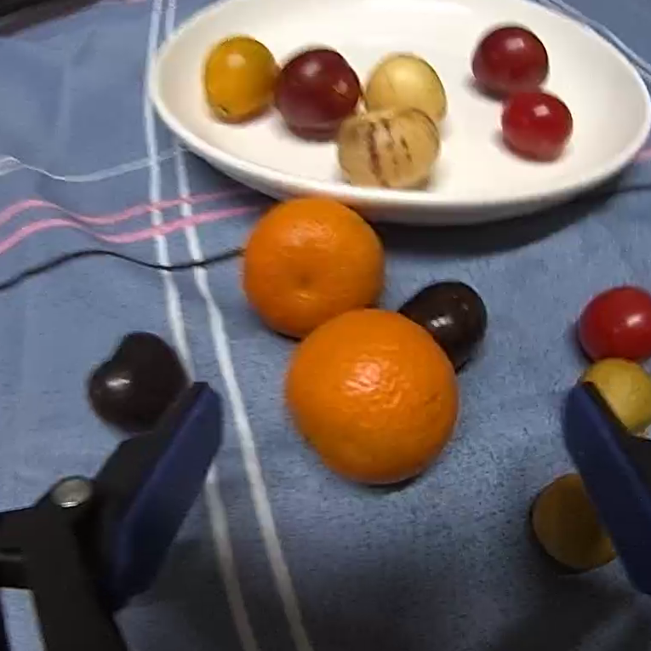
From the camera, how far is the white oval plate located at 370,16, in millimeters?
approximately 326 millimeters
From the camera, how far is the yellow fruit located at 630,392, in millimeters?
approximately 134 millimeters
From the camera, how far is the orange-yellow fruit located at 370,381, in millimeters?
approximately 114 millimeters
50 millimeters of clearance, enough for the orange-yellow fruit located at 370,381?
yes
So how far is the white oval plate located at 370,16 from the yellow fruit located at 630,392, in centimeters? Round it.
approximately 29 centimeters
